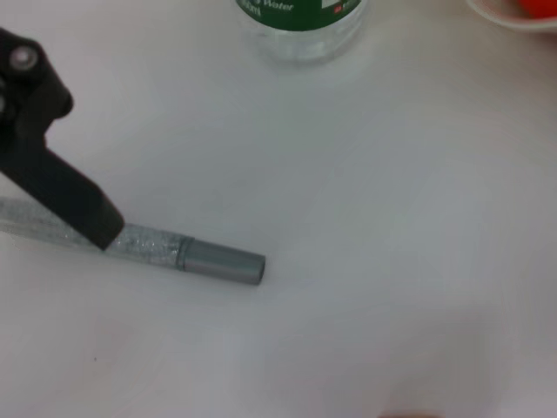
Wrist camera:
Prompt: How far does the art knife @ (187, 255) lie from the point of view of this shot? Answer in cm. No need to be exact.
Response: In this image, the depth of the art knife @ (187, 255) is roughly 20 centimetres.

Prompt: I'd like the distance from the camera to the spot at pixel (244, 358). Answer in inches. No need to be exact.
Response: The spot at pixel (244, 358) has a depth from the camera of 8 inches.

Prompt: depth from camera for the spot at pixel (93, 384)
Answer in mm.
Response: Measured from the camera, the spot at pixel (93, 384) is 205 millimetres away.

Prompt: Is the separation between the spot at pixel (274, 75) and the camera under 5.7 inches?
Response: Nope.

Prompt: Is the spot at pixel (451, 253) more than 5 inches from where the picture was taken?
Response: Yep.

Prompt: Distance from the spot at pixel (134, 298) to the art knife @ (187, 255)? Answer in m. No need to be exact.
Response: The distance of the art knife @ (187, 255) from the spot at pixel (134, 298) is about 0.03 metres.

